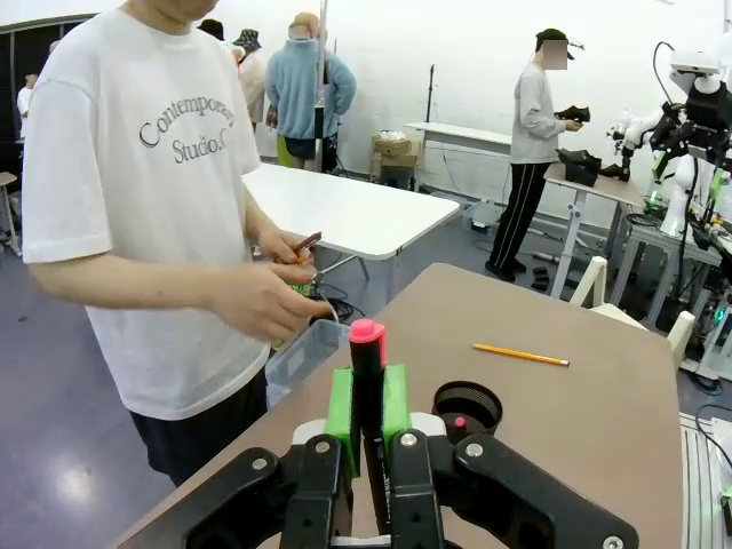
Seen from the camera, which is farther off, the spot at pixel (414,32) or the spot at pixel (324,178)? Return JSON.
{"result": "spot at pixel (414,32)"}
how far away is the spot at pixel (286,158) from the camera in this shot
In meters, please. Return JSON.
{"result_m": 2.91}
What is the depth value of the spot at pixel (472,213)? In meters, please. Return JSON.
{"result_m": 3.69}
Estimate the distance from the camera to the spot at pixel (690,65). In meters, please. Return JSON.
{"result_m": 0.38}
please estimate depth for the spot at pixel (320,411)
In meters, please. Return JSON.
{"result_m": 0.57}
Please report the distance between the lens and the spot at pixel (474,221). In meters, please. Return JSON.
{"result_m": 3.59}
